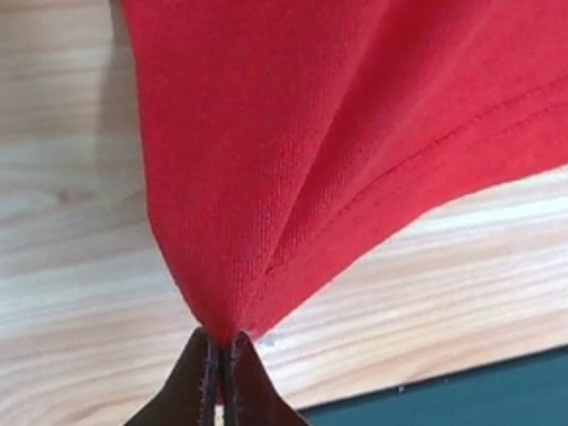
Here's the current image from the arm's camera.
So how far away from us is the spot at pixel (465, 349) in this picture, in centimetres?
It's 21.1 centimetres away.
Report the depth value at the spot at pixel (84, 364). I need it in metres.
Its depth is about 0.169 metres.
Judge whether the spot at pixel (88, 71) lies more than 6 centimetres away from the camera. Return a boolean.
true
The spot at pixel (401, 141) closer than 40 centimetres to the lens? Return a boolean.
true
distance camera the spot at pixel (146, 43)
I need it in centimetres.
12.9 centimetres.
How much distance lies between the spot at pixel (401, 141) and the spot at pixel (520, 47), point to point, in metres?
0.030 metres
